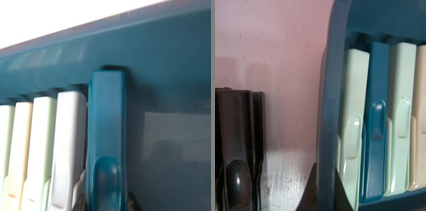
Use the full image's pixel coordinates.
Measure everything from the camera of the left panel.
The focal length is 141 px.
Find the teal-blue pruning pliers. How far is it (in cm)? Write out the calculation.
Location: (107, 125)
Edges: (86, 159), (125, 158)
Apparent span = sqrt((125 - 86)^2 + (159 - 158)^2) = 39 px
Real span ≈ 2.2 cm
Depth = focal length * real span / apparent span = 141 * 2.2 / 39 = 8.0 cm
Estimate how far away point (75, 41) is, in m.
0.072
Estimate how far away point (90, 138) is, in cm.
8.2
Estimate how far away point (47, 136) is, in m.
0.121
